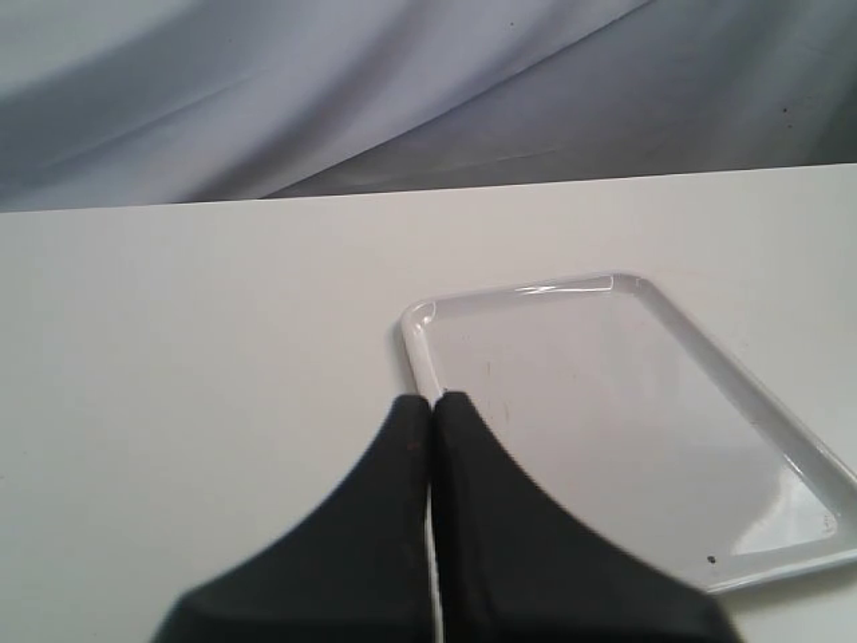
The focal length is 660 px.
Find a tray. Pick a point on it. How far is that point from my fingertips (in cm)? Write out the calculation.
Where the fingertips would meet: pixel (435, 467), depth: about 12.0 cm
Tray: pixel (647, 432), depth: about 36.8 cm
Forward = object depth - fingertip depth = 36.8 - 12.0 = 24.8 cm
Right of the fingertips: about 12.1 cm
Down from the fingertips: about 4.6 cm
Total distance = sqrt(forward^2 + right^2 + down^2) = sqrt(24.8^2 + 12.1^2 + 4.6^2) = 28.0 cm
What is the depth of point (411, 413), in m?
0.11
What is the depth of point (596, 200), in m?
0.64
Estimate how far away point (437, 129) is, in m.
0.81
